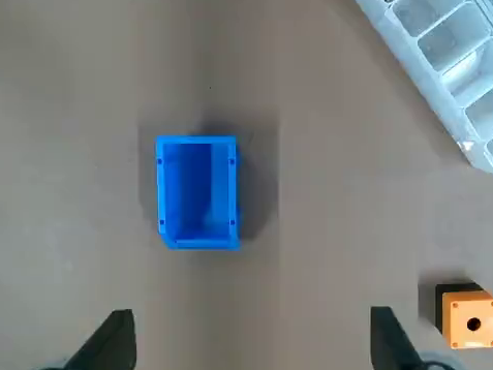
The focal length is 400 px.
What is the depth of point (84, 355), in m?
0.109
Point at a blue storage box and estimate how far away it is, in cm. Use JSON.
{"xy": [197, 165], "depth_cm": 64.1}
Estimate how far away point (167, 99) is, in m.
0.630
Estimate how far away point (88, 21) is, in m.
0.618
